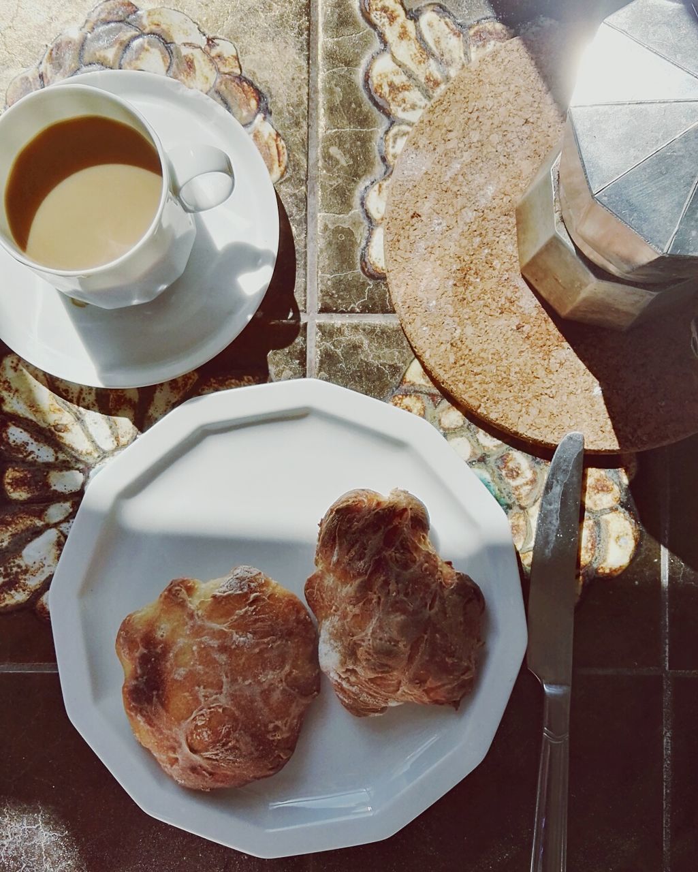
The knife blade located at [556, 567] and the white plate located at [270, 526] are 13 centimetres apart.
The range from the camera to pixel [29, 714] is 45 centimetres.
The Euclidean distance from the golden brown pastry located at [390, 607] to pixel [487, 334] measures 13 centimetres.
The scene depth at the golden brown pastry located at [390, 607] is 39 centimetres.
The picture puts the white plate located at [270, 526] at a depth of 43 centimetres.
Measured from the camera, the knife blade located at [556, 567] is 43 centimetres away.
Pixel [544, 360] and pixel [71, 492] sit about 23 centimetres from each other.
